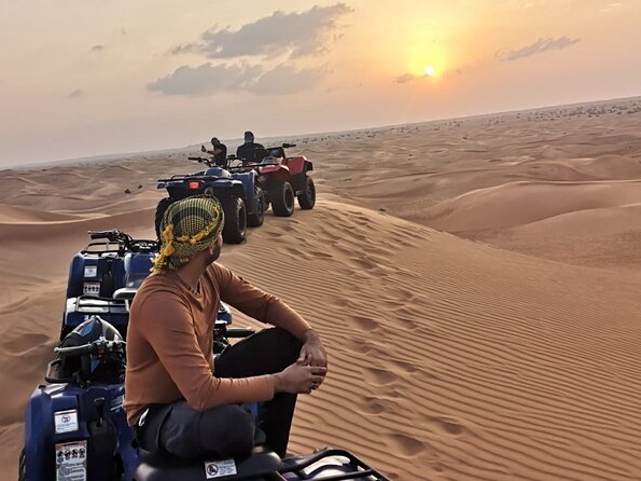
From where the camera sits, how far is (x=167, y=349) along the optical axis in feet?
7.85

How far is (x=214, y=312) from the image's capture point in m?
2.88

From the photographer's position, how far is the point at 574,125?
229 ft

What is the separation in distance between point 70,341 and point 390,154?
49051 mm

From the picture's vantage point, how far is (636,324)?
831 centimetres

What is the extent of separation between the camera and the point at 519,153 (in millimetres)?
40107

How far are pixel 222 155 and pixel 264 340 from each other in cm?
943

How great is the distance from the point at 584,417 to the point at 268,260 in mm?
5383

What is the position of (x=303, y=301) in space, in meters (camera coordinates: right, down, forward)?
(-0.21, 0.73, 8.14)

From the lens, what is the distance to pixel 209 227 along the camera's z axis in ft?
8.47

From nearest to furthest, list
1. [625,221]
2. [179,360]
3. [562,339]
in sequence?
[179,360]
[562,339]
[625,221]

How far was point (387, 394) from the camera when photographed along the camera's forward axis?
5.63 meters

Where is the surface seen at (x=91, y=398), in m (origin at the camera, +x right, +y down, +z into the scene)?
(-1.12, 0.77, 3.31)

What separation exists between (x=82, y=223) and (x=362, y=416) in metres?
13.1

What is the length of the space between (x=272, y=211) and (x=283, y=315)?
1061cm

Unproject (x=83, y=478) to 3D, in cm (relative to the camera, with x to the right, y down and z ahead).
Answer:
(-110, 110, 314)

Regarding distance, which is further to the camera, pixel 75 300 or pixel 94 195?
pixel 94 195

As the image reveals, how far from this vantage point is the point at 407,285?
30.3 feet

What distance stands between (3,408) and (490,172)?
86.2 feet

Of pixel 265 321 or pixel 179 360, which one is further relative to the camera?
pixel 265 321

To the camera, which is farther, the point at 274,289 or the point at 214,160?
the point at 214,160

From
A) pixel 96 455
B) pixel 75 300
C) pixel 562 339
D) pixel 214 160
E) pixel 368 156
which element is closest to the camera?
pixel 96 455

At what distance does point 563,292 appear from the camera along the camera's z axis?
9.72m
